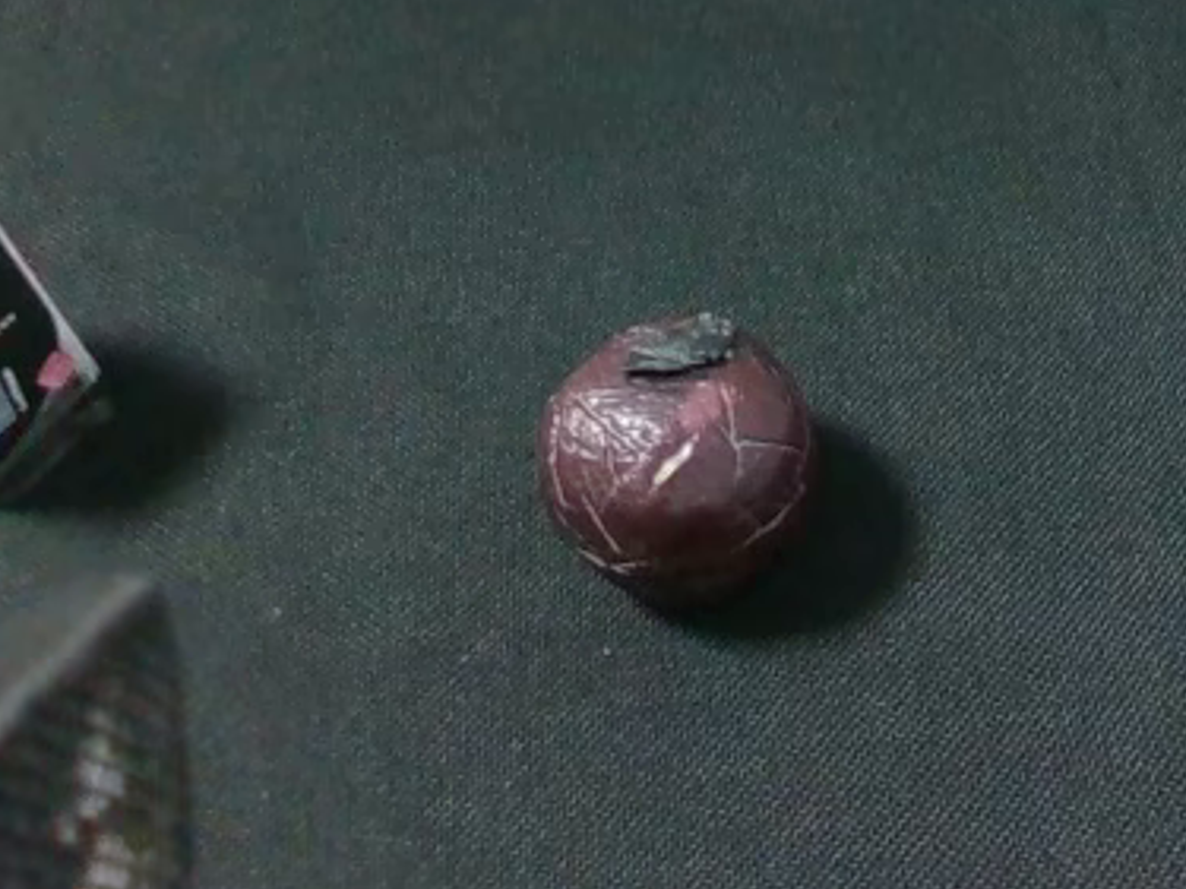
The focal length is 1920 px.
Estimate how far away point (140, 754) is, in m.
0.103
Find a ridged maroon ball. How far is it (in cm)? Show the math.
Pixel: (678, 441)
Endpoints: (582, 554), (775, 362)
Span in the image = √((775 - 582)² + (554 - 362)²) = 272 px
Physical span ≈ 5.6 cm
Distance from the camera = focal length × physical span / span in the image = 1920 × 5.6 / 272 = 39.5 cm
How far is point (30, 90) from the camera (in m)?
0.547
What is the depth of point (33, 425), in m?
0.457
